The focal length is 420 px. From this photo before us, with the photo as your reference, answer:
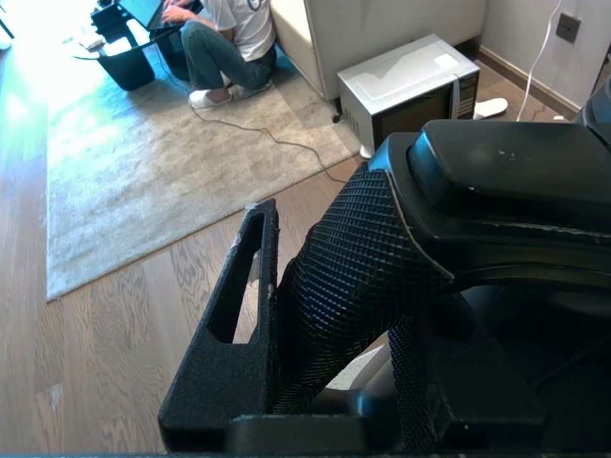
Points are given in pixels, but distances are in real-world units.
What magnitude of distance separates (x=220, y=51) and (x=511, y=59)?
1.33 meters

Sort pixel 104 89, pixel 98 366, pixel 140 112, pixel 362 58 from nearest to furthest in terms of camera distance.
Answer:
pixel 98 366 → pixel 362 58 → pixel 140 112 → pixel 104 89

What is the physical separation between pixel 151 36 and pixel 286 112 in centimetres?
78.6

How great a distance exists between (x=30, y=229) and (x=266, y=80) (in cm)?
149.3

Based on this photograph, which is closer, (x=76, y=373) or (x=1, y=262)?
(x=76, y=373)

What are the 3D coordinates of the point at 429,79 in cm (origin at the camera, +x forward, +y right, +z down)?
(156.6, 46.9, -57.5)

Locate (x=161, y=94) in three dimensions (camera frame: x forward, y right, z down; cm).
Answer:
(249.5, -90.7, -84.6)

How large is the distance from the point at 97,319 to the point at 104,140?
47.38 inches

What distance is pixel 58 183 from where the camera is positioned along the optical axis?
7.323 ft

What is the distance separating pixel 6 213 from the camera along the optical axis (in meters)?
2.19

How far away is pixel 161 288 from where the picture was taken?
1666mm

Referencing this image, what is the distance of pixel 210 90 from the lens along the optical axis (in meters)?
2.18

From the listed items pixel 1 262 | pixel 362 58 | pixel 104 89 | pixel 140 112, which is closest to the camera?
pixel 362 58

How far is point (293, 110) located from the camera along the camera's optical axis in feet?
6.86

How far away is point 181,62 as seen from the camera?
7.601 feet

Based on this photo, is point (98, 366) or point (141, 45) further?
point (141, 45)

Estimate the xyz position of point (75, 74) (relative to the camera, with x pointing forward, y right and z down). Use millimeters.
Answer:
(2928, -1717, -1152)

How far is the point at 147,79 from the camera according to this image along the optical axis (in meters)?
2.55

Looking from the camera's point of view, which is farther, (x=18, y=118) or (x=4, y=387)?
(x=18, y=118)

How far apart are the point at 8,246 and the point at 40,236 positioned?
189 mm

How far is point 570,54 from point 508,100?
0.934ft

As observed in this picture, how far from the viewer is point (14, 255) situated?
198.4cm

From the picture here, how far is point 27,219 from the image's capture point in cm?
211.9
